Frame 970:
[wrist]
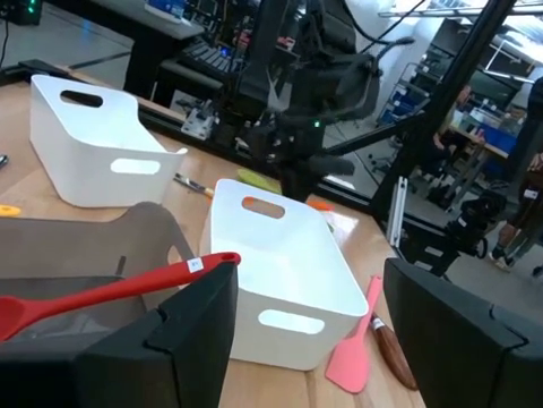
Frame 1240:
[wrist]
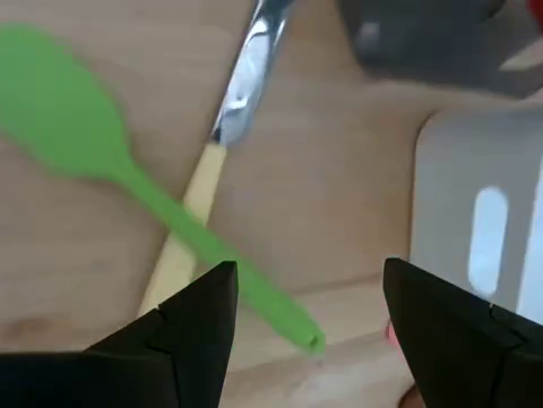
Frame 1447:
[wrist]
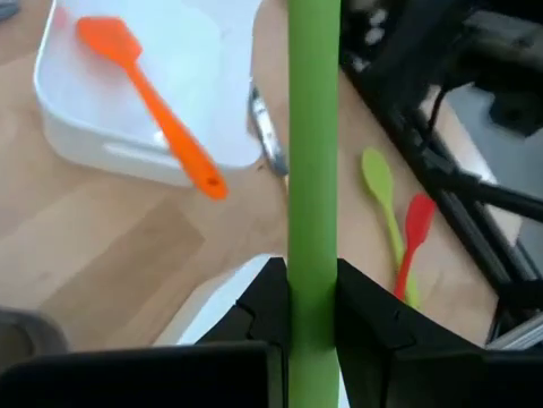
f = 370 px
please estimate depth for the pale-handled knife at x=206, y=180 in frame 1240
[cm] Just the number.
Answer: 17.8
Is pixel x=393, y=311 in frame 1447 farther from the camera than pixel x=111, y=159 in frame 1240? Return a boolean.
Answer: false
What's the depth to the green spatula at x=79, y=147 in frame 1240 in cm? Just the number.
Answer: 15.3
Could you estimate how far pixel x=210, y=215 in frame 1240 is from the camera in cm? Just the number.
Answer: 18.7
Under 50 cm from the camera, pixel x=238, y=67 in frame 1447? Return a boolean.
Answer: true
